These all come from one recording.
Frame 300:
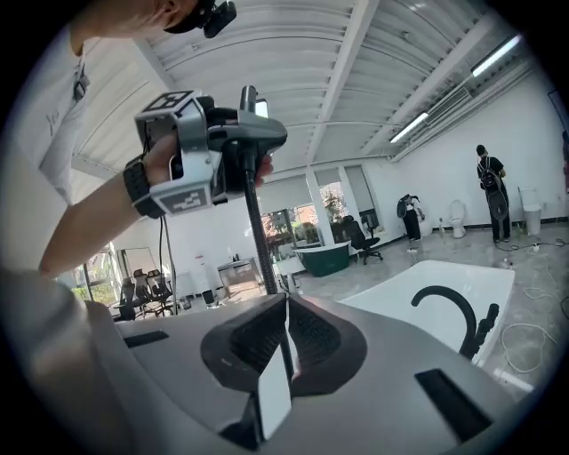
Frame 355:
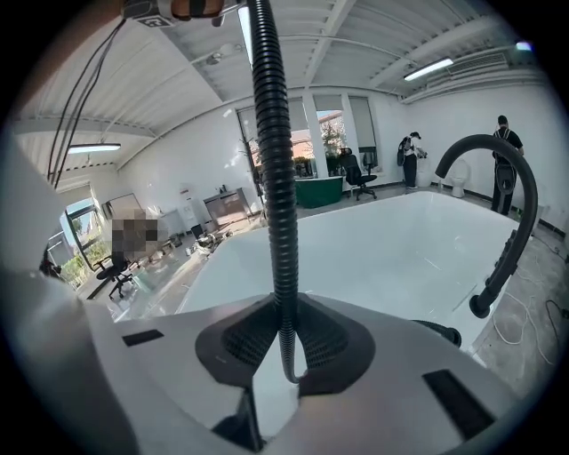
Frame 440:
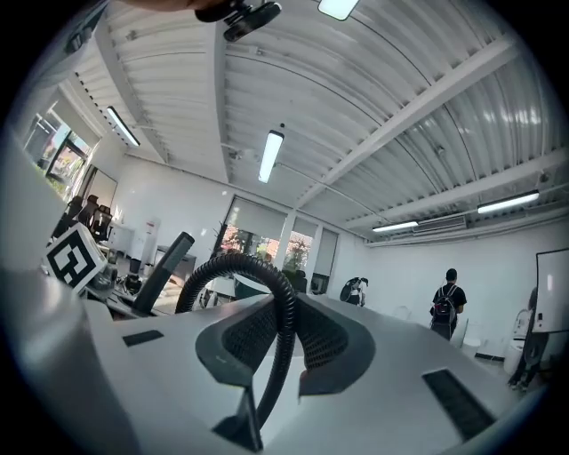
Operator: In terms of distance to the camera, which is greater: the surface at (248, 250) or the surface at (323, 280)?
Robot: The surface at (323, 280)
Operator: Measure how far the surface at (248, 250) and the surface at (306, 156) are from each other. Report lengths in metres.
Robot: 2.62 metres
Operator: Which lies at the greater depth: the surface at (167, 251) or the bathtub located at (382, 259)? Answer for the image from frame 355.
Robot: The surface at (167, 251)
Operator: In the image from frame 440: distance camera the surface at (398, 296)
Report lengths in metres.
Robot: 2.90 metres
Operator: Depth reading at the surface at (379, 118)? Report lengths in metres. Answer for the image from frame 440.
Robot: 1.06 metres
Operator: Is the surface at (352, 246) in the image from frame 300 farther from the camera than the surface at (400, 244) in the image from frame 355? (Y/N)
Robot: Y
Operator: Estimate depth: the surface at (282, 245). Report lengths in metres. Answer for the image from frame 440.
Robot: 3.69 metres
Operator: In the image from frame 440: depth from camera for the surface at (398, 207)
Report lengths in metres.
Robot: 2.40 metres
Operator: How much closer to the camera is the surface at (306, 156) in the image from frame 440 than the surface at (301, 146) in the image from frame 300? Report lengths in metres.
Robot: 0.72 metres
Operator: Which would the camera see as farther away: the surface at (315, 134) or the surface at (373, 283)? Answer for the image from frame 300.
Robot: The surface at (315, 134)
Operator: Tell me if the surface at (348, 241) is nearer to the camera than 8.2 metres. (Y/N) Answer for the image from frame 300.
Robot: Y
